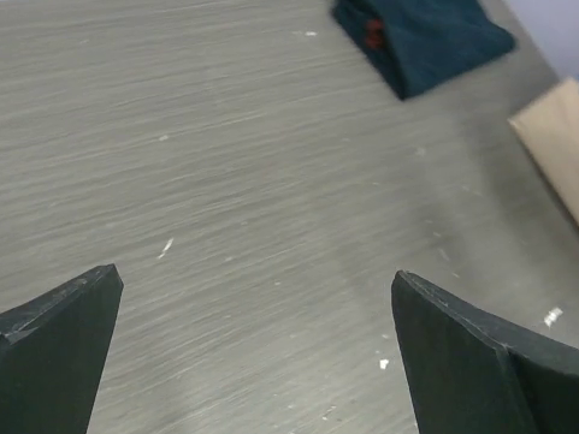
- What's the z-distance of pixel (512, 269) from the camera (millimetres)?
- The depth is 572 millimetres.
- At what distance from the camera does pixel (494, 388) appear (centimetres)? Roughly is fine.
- Maybe 9 centimetres.
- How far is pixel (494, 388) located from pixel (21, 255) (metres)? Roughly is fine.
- Just about 0.41 metres.
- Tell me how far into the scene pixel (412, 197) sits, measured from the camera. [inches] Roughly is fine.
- Pixel (412, 197) sits about 22 inches away.
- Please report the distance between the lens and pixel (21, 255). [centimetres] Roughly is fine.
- It's 39 centimetres away.
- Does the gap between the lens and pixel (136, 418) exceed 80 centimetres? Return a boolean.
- False
